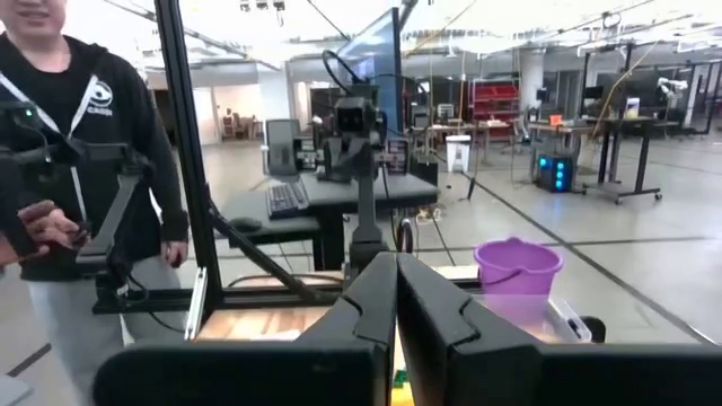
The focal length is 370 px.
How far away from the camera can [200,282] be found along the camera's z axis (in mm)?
787

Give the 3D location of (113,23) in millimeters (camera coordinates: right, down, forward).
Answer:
(-2583, -1881, 3788)

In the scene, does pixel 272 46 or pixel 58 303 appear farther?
pixel 272 46

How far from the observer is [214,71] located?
452.7 centimetres

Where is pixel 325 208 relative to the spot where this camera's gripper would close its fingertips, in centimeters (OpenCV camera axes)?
(-12.7, -0.5, 108.0)

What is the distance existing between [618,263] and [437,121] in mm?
3007

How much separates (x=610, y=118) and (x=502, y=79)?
1.554m

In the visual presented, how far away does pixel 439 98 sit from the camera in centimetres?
513.6

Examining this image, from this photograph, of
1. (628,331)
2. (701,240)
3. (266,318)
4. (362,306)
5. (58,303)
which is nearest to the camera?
(362,306)

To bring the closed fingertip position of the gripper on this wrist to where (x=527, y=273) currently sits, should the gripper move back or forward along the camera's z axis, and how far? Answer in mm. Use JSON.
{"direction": "forward", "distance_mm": 560}

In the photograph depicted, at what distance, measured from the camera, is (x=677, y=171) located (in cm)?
519.6

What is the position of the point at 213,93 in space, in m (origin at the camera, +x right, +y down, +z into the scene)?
(-1.846, -1.384, 4.570)

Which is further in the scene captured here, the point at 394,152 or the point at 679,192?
the point at 679,192

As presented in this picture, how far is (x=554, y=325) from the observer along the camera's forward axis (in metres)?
0.703

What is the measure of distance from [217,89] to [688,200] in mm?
5744

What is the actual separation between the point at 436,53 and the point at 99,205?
475.3cm

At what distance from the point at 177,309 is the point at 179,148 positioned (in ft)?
1.204

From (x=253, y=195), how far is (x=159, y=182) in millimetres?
581

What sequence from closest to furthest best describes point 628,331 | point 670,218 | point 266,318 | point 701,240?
point 266,318 < point 628,331 < point 701,240 < point 670,218

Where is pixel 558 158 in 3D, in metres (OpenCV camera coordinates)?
(2.569, -0.592, 4.765)

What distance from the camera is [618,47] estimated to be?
185.12 inches

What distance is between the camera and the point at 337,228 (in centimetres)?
122.4

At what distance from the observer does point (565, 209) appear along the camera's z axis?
13.293 feet

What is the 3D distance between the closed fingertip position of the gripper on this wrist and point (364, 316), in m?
0.043

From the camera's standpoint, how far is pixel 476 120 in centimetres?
536.7

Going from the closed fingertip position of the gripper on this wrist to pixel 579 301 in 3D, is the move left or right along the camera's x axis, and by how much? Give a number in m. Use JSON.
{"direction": "right", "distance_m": 1.411}

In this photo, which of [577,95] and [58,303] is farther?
[577,95]
